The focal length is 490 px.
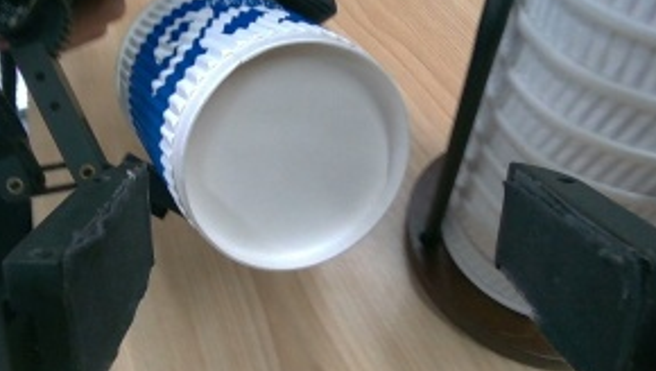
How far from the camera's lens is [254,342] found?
0.642 ft

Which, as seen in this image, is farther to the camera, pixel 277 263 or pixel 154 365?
pixel 154 365

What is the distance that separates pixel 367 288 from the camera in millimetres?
211

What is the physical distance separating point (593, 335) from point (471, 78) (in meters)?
0.084

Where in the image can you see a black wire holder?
[469,107]

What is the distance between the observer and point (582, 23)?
0.361 feet

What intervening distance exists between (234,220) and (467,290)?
10.8cm

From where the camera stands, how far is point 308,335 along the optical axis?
0.649 feet

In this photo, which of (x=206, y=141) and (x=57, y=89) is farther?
(x=57, y=89)

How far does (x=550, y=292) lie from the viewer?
0.085 m

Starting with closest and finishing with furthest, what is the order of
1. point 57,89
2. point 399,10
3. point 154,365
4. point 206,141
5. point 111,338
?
point 111,338, point 206,141, point 57,89, point 154,365, point 399,10

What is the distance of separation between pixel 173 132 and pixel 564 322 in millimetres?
91

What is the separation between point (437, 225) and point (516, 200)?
4.23 inches

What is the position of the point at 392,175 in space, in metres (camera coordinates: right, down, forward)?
(0.018, -0.003, 0.147)

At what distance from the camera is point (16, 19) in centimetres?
13.9

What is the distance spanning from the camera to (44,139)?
0.867ft

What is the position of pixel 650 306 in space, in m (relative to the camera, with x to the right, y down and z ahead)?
(0.041, 0.015, 0.068)

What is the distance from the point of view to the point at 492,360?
0.194 m
